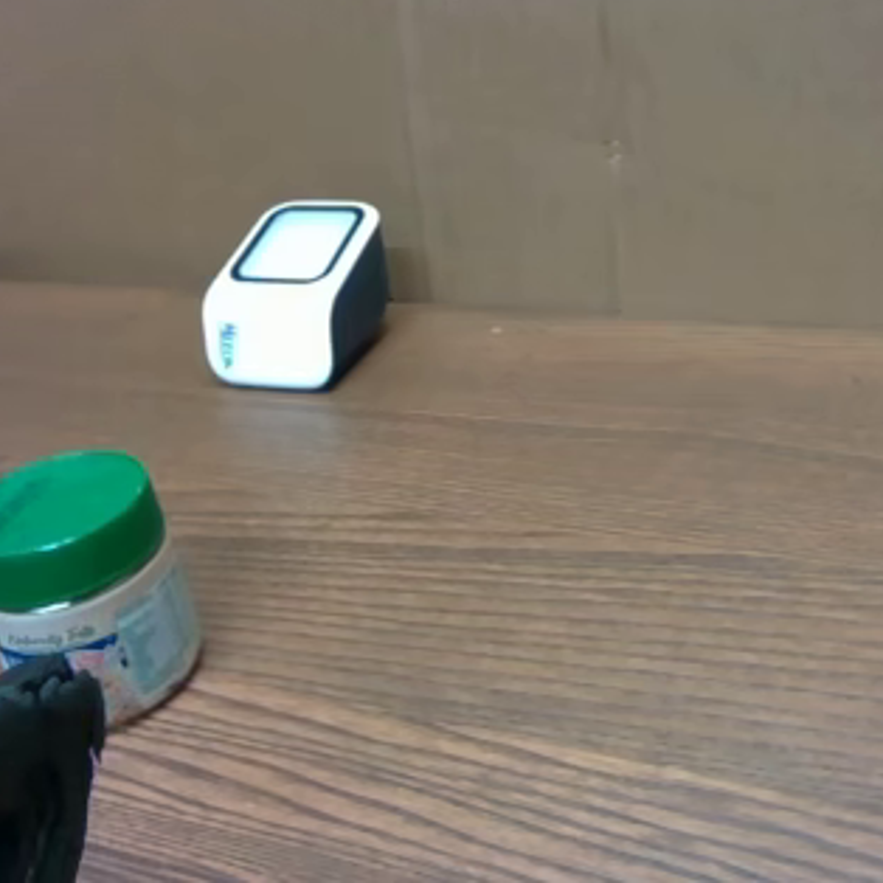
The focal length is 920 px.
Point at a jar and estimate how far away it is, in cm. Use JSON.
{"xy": [60, 549], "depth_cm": 29.7}
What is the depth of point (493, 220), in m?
0.656
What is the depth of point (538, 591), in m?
0.391
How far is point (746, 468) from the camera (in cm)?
46.5
